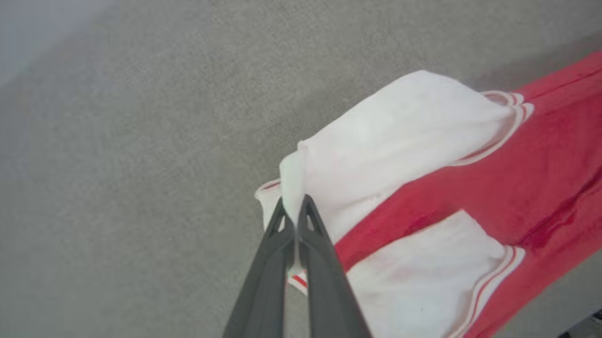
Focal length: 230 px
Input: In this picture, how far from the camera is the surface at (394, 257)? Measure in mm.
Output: 187 mm.
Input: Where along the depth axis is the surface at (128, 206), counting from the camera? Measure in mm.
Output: 206 mm.
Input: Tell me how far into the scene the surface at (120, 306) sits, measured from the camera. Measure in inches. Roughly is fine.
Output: 8 in.
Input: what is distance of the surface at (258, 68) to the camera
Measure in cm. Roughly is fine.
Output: 21 cm.
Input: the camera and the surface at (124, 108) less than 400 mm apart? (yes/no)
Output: Yes.
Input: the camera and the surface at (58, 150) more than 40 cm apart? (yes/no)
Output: No.
